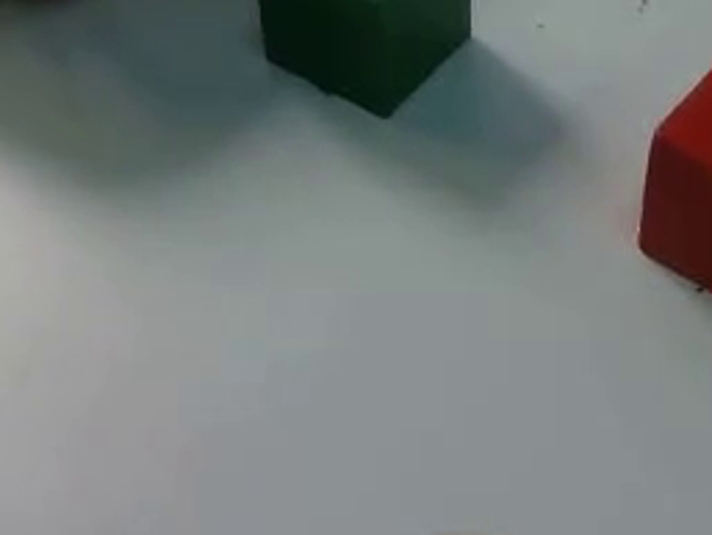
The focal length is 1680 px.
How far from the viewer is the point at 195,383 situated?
0.482 m

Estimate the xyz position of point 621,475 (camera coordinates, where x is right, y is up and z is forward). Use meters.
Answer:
(0.072, -0.056, 0.457)

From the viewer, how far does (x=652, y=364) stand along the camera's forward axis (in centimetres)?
48.0

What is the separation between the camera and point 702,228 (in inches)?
18.84

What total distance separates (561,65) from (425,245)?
9.0cm

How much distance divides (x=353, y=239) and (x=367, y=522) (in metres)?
0.098

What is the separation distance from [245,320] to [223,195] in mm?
50

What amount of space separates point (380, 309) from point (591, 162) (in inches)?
3.46

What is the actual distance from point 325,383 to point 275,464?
30 millimetres

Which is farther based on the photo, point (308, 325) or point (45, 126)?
point (45, 126)

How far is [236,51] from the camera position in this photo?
1.860ft

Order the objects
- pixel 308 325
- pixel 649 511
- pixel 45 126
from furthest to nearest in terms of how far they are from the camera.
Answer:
pixel 45 126 > pixel 308 325 > pixel 649 511

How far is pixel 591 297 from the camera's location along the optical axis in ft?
1.625

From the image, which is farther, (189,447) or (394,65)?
(394,65)

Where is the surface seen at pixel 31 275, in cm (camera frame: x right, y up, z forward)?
(-9.7, -0.2, 50.8)

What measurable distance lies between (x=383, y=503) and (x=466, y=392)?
43 millimetres

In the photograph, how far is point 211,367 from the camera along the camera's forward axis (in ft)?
1.590

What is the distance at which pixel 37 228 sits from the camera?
1.706 feet

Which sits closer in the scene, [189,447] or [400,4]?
[189,447]

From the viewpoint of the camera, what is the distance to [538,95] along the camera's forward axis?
0.549 m

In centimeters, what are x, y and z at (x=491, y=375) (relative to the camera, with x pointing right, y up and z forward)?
(3.9, -3.1, 47.9)

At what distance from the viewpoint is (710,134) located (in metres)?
0.465

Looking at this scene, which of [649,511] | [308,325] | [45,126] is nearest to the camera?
[649,511]
